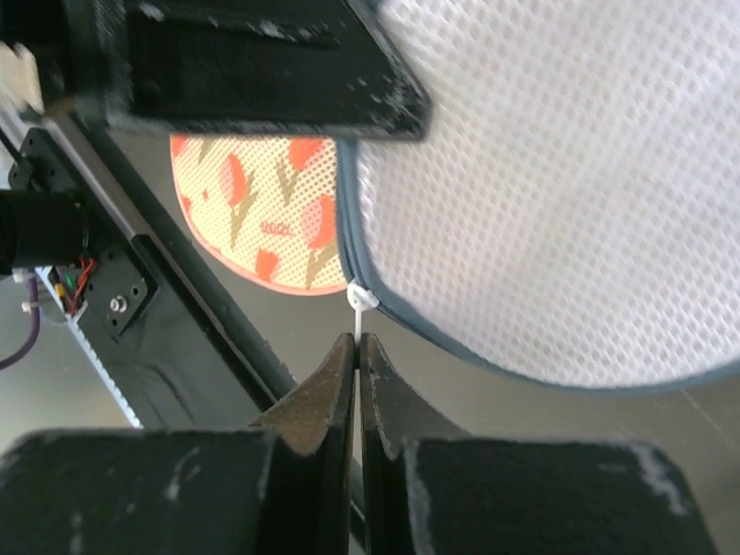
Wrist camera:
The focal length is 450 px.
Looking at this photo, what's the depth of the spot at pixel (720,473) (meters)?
Looks like 0.218m.

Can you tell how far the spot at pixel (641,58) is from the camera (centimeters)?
Approximately 11.6cm.

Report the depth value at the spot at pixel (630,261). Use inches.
Close to 5.3in.

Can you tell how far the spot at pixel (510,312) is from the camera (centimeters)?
It's 14.5cm away.

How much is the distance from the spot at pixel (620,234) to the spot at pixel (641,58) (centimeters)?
Around 4.7cm.

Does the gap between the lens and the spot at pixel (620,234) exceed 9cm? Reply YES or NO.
YES

